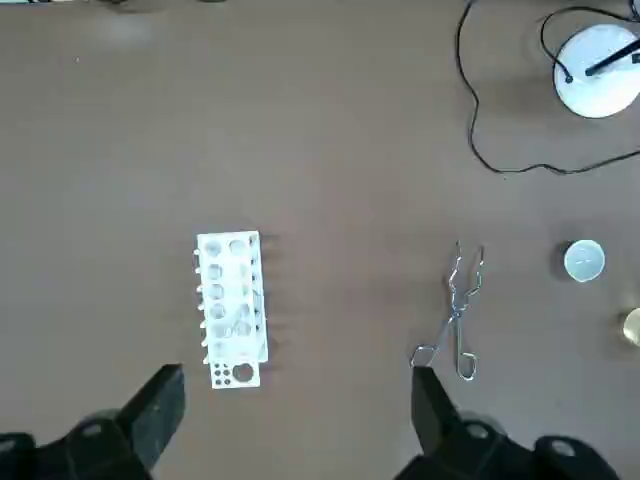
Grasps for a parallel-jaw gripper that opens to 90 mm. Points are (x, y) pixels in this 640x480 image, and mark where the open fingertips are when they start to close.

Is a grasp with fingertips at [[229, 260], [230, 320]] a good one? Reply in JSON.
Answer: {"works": false, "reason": "too_narrow"}

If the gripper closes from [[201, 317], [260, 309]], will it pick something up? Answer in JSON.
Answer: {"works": true}

